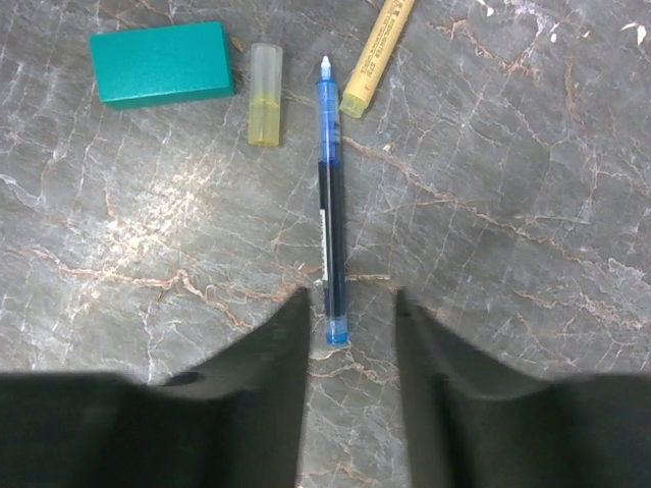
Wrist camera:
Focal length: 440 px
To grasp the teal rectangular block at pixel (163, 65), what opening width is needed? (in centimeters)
3

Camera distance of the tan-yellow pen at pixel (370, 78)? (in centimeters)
18

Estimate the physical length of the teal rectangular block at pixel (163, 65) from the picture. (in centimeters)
5

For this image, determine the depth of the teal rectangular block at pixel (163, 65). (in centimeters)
17

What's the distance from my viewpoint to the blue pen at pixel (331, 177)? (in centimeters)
18

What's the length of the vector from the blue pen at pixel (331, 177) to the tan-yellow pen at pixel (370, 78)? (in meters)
0.04

